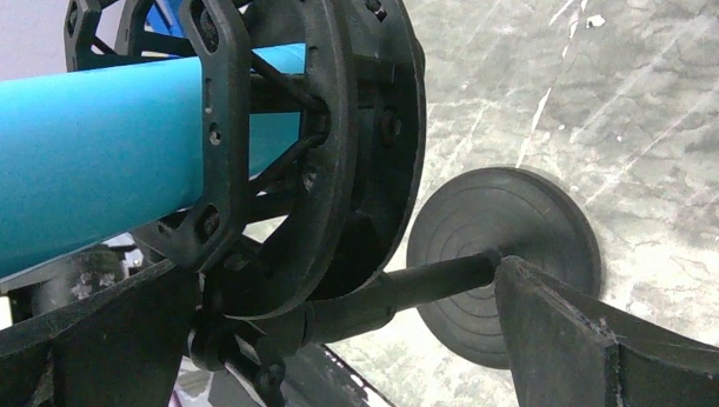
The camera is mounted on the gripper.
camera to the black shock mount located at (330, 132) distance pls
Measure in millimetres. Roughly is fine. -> The black shock mount located at (330, 132) has a depth from the camera of 106 mm.
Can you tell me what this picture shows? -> A close-up of a cylinder held in a frame that looks like a microphone shock mount, with a round base and a streaked grey surface beyond it and dark gripper fingers at the lower edges.
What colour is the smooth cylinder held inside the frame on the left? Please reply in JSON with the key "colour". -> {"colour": "light blue"}
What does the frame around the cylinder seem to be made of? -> Black plastic, by the look of it
